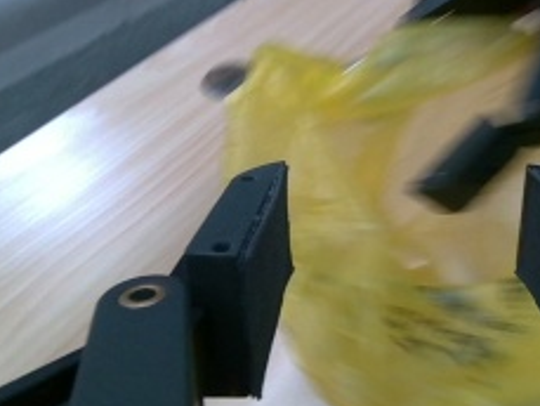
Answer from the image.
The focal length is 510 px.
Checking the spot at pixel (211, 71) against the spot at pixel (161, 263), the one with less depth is the spot at pixel (161, 263).
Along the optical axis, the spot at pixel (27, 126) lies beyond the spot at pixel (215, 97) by 102.8 centimeters.
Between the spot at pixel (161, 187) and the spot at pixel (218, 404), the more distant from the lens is the spot at pixel (161, 187).
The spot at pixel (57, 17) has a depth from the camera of 182.1 centimeters.
